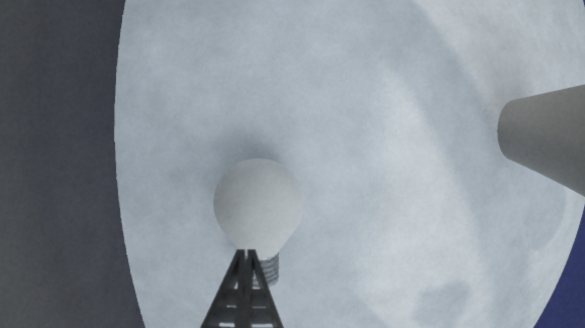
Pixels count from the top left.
Are you pointing at point [223, 214] closely enough that the miss is under 3 centimetres?
yep
To line the hand up with the cup at [538, 135], how far left or right, and how far up or down in cm?
Jog 19.9 centimetres to the right and 5.6 centimetres up.
how far sideways is the bulb at [259, 210] from the tool tip
Use cm.
That's 0.6 centimetres to the right.
The bulb at [259, 210] — how far ahead of the fingertips along the approach axis in cm?
Roughly 2.5 centimetres.
How far away along the pointing direction is the cup at [538, 135] from the gripper fingertips in cm?
About 2.3 centimetres, forward only.
How far in front of the tool tip does point [223, 214] sit along the gripper's axis, ignoring sideways offset in cm?
2.9 centimetres from the fingertips.
In the wrist camera image, what side-to-side and up-down translation aligns the tool tip with point [403, 7] in cm?
11.7 centimetres to the right and 11.3 centimetres up to line up with point [403, 7].
